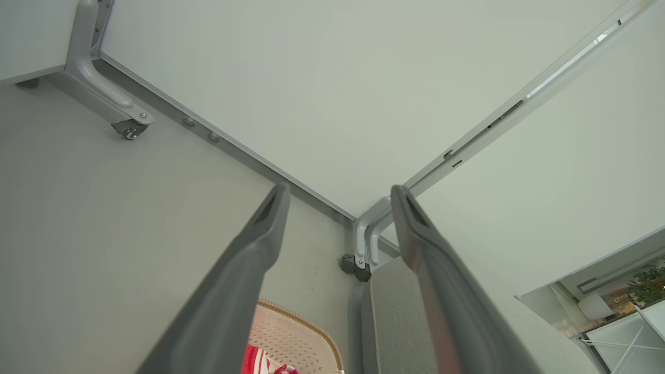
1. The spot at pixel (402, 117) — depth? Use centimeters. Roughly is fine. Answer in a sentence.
Seen from the camera, the spot at pixel (402, 117) lies at a depth of 74 centimeters.
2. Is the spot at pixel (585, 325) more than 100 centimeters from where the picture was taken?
Yes.
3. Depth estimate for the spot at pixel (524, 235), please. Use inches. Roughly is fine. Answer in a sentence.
The distance between the lens and the spot at pixel (524, 235) is 40 inches.
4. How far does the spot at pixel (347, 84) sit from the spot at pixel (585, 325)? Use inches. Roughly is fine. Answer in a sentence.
The spot at pixel (347, 84) lies at a distance from the spot at pixel (585, 325) of about 196 inches.
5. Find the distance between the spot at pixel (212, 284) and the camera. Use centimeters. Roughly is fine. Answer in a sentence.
The range from the camera to the spot at pixel (212, 284) is 6 centimeters.
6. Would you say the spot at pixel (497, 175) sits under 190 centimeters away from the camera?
Yes.
